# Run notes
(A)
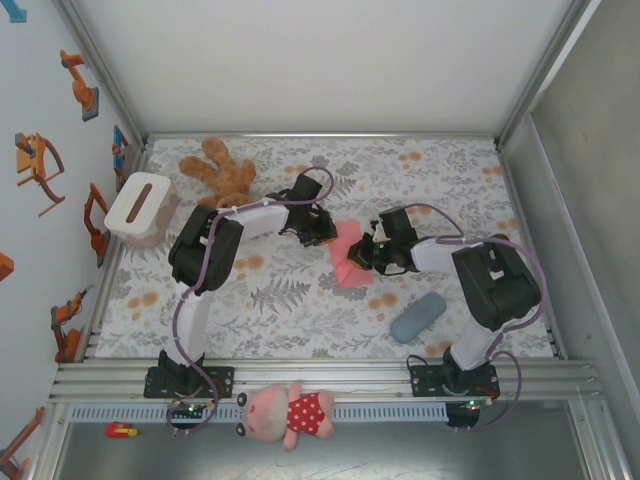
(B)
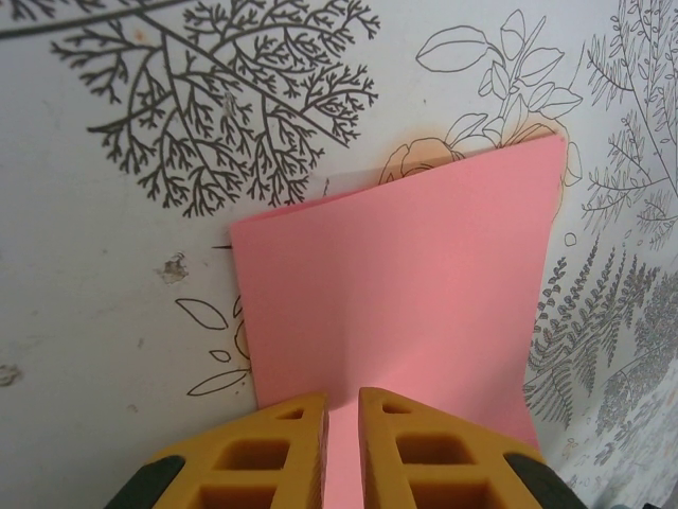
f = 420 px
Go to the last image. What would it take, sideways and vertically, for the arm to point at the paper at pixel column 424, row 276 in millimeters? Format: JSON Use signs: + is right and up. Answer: {"right_mm": 19, "up_mm": 25}
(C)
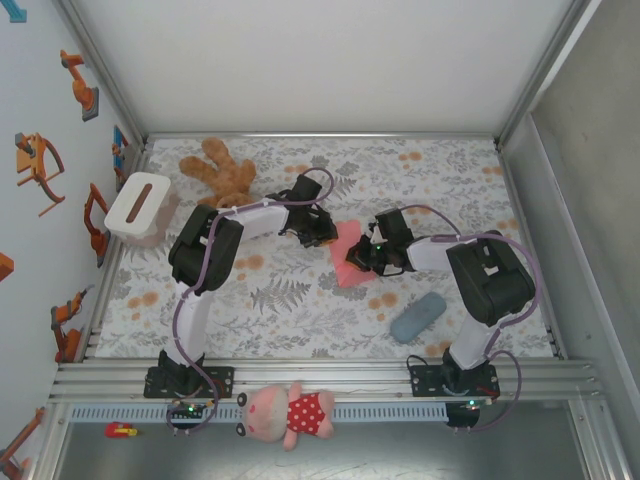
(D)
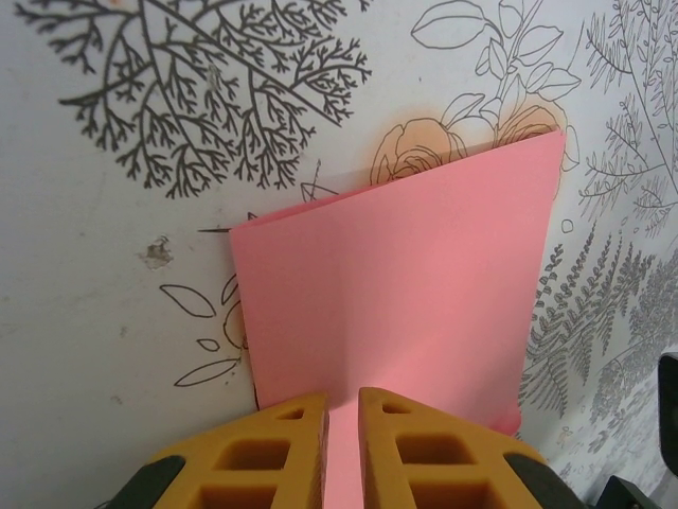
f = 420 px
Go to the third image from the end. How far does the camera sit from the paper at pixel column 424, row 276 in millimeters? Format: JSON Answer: {"answer_mm": 98}
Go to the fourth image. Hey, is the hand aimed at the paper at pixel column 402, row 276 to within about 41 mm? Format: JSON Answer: {"answer": true}
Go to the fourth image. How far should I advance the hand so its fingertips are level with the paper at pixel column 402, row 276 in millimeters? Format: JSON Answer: {"answer_mm": 12}
